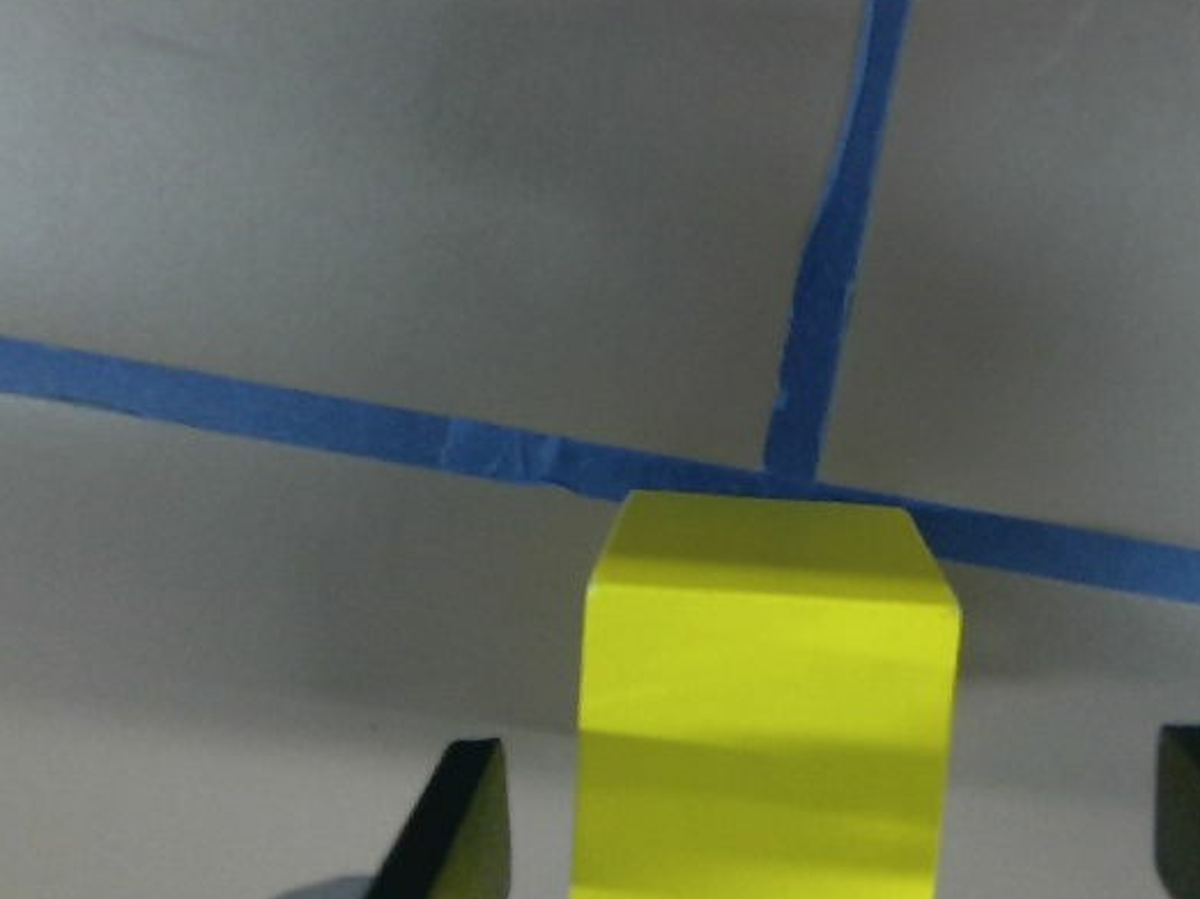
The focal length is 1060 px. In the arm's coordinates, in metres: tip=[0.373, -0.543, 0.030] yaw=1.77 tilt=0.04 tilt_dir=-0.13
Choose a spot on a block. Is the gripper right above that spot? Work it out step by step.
Block: at (771, 718)
Going straight down, the gripper lands at: (824, 755)
Offset right in the image ~ -0.008 m
Offset up in the image ~ 0.012 m
Image right, in the arm's axes = (cos(yaw), sin(yaw)) = (cos(1.77), sin(1.77)) = (-0.198, 0.980)
Image up, in the arm's axes = (-sin(yaw), cos(yaw)) = (-0.980, -0.198)
Move = offset right * image right + offset up * image up = -0.008 * (-0.198, 0.980) + 0.012 * (-0.980, -0.198) = (-0.010, -0.010) m
Target = tip + move = (0.373, -0.543) + (-0.010, -0.010) = (0.363, -0.553) m
Distance to move = sqrt((-0.010)**2 + (-0.010)**2) = 0.014 m
Lined up (within 0.02 m)? 0.014 < 0.02, so yes
